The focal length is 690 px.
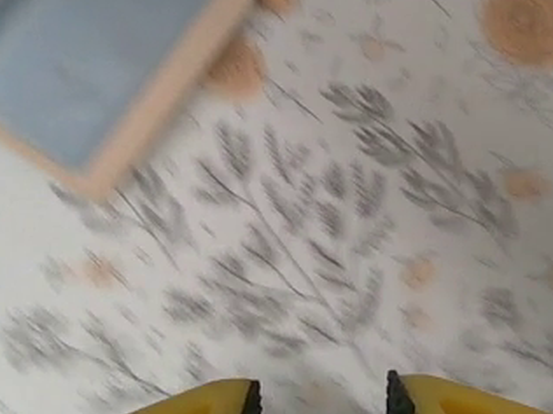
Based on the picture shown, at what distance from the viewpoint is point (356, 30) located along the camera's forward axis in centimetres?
29.7

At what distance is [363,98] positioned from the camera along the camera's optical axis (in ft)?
0.969

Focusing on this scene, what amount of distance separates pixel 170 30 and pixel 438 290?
157 millimetres

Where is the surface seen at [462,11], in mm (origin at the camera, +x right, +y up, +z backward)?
(86, 91, -305)

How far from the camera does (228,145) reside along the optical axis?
0.936ft

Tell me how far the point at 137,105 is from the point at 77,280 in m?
0.072

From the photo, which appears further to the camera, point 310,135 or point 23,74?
point 310,135

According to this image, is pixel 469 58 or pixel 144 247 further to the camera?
pixel 469 58

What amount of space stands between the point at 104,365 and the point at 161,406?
0.199m

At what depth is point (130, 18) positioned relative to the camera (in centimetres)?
27.1

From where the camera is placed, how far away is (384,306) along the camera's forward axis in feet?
0.955

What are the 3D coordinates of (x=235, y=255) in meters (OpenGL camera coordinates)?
(-0.016, -0.020, -0.283)

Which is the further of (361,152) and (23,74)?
(361,152)

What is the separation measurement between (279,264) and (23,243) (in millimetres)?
100

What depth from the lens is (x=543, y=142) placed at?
30.7 centimetres

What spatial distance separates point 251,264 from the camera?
0.931ft

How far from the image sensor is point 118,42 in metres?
0.271

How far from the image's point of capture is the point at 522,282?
0.989ft

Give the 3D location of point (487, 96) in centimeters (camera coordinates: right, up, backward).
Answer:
(9.6, 5.0, -30.4)

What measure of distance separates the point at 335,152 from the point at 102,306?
113mm

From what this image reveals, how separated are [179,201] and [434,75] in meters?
0.126
